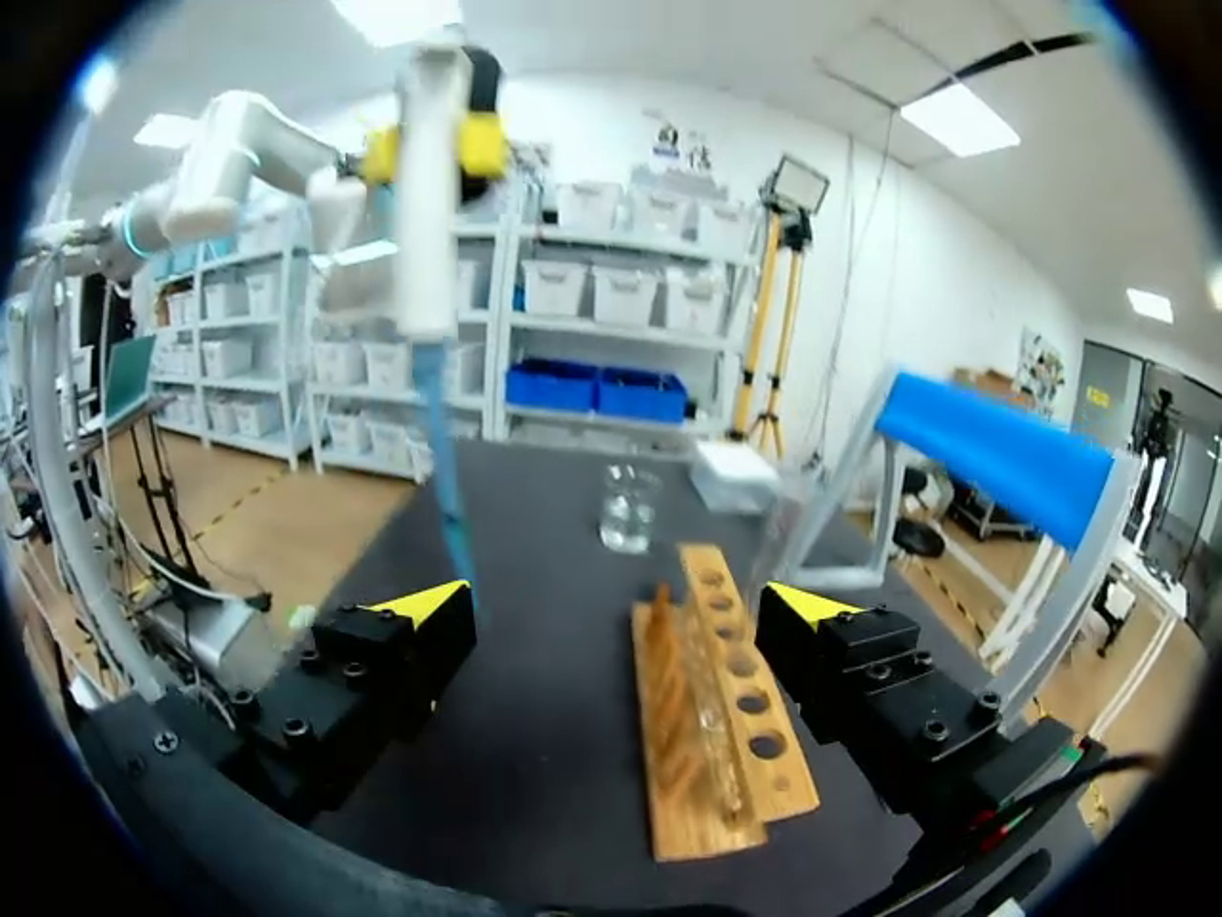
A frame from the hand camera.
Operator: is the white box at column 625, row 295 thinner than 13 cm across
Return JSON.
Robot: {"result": false}
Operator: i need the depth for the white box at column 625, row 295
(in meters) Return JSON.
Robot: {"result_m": 1.659}
